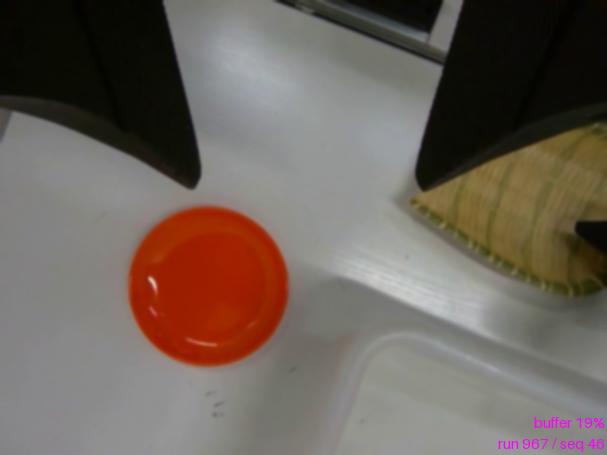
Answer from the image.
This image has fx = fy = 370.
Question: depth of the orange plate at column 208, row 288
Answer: The depth is 14.2 inches.

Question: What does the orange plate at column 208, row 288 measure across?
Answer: Best guess: 6.0 inches.

